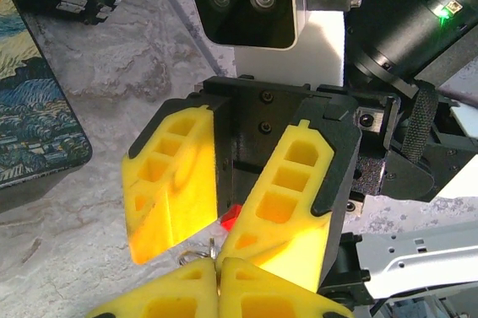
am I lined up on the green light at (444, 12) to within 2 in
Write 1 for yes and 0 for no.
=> 0
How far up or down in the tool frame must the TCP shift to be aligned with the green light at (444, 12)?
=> 2.6 in up
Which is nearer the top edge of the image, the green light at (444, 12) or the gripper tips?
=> the green light at (444, 12)
